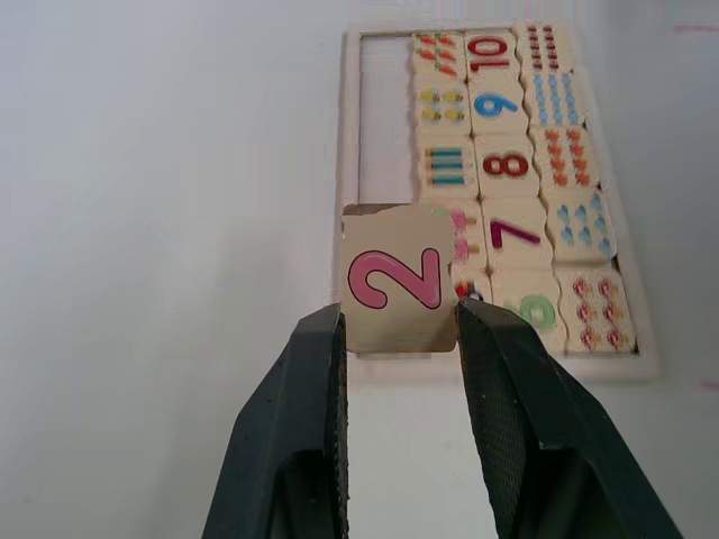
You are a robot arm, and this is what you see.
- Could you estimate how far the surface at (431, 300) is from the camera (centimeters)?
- 9.9 cm
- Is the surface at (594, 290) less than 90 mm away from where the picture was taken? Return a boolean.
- false
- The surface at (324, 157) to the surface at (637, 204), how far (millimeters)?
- 149 mm
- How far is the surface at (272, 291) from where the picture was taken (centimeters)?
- 19.4 cm
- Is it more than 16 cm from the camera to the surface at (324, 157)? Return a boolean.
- true
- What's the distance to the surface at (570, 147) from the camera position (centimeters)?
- 21.0 cm
